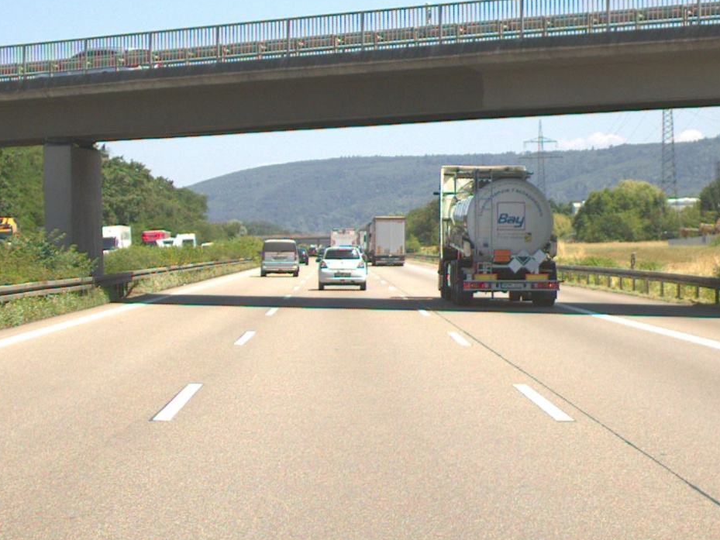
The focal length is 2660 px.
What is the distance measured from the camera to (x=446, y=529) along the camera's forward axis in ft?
46.8

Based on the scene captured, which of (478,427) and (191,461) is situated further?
(478,427)

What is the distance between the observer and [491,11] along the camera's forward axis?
211ft

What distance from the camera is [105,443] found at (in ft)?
66.4

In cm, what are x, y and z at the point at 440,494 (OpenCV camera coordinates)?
(49, 136, 1625)

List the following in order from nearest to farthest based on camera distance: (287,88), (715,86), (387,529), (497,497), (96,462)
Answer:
1. (387,529)
2. (497,497)
3. (96,462)
4. (715,86)
5. (287,88)

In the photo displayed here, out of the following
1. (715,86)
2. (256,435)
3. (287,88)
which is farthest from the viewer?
(287,88)

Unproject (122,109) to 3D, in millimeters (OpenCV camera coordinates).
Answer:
(-6707, -4510, 75056)

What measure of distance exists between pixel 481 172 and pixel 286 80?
7.76 metres

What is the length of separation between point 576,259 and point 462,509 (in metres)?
51.5

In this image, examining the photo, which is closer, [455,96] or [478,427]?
[478,427]

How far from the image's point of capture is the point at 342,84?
69.2 m

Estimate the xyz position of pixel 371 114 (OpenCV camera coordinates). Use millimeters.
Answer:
(292, -4004, 68840)

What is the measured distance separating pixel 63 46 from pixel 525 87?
1517 cm

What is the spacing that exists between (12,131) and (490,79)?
1808 cm

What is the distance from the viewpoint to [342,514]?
15151 millimetres

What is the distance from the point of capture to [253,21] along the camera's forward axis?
6921 centimetres

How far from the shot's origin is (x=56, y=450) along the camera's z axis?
19336 millimetres

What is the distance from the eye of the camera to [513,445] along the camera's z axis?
20240mm

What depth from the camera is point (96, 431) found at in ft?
70.0

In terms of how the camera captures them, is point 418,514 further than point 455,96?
No

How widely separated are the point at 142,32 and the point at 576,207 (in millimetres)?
13683

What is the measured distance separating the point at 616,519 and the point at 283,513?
1879 millimetres
